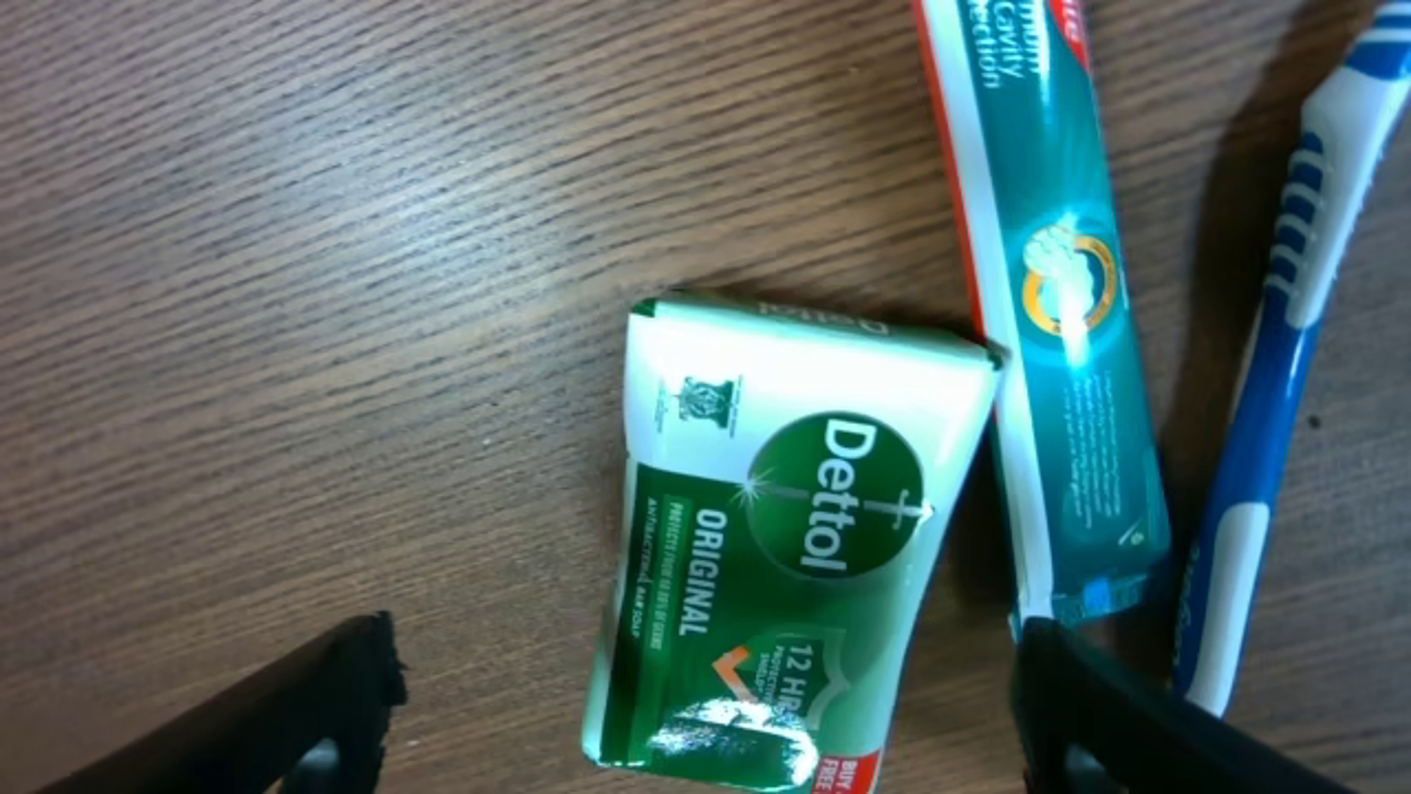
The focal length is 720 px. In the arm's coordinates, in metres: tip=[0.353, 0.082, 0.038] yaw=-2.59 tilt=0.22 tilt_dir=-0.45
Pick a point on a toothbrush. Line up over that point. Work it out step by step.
Toothbrush: at (1354, 106)
Going straight down, the gripper lands at: (719, 564)
Error right in the image: about 0.093 m
Error up in the image: about 0.072 m
Image right, in the arm's axes = (cos(yaw), sin(yaw)) = (cos(-2.59), sin(-2.59)) = (-0.852, -0.524)
Image up, in the arm's axes = (-sin(yaw), cos(yaw)) = (0.524, -0.852)
Move = error right * image right + error up * image up = 0.093 * (-0.852, -0.524) + 0.072 * (0.524, -0.852) = (-0.042, -0.110) m
New position = tip + move = (0.353, 0.082) + (-0.042, -0.110) = (0.311, -0.028) m
Length of the move = sqrt((-0.042)^2 + (-0.110)^2) = 0.118 m
Lined up before moving (within 0.02 m)? 0.118 >= 0.02, so no
